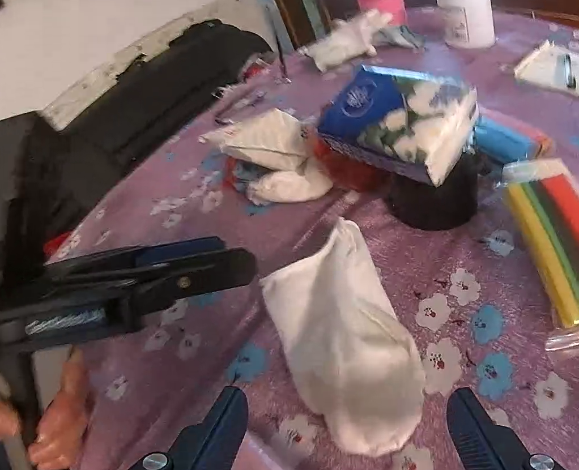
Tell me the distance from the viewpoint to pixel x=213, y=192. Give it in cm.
34.0 cm
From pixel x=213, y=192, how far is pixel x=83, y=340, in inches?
9.5 in
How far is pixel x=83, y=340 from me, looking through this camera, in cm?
11.1 cm
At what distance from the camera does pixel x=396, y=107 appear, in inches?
6.1 in
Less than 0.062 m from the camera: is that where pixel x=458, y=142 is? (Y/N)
N
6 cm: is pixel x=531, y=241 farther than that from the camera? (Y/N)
Y
